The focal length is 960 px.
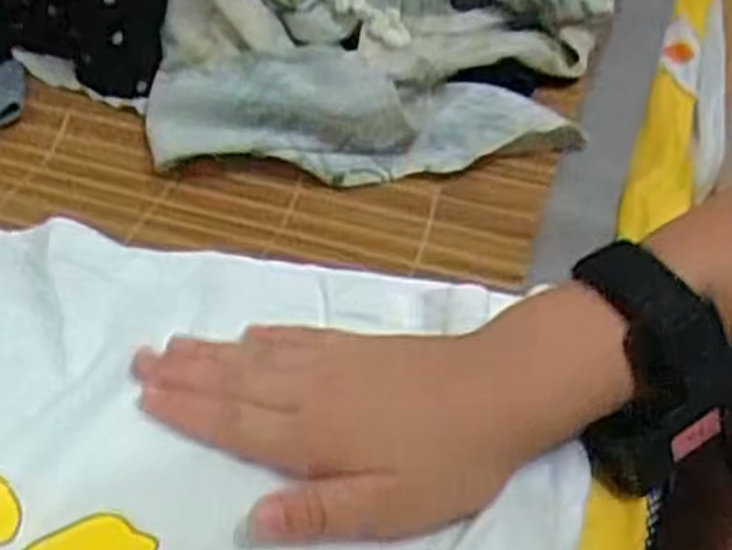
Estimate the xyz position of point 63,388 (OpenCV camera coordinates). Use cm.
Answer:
(-12.7, 4.8, 40.0)

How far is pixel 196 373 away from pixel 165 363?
1.6 cm

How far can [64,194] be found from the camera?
19.43 inches

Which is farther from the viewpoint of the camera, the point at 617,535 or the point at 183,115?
the point at 183,115

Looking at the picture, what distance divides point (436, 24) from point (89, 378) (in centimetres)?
26.7

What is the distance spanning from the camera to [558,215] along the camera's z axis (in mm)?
478

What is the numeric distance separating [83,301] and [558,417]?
216 millimetres

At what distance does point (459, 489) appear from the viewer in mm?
349

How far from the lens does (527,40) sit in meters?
0.55

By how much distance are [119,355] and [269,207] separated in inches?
4.54

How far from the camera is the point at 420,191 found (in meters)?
0.48

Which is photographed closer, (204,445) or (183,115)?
(204,445)

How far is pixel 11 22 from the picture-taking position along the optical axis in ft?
1.81

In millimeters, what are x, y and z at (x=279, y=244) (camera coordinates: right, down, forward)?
(-42, -14, 470)

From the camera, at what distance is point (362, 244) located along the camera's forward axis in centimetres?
47.3

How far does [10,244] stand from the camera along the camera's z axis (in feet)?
1.49

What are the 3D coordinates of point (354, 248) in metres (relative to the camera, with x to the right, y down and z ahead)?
(-0.005, -0.012, 0.472)

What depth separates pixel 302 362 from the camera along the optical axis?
1.292 ft

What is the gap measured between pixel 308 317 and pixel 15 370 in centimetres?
12.7

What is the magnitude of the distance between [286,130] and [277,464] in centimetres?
18.6
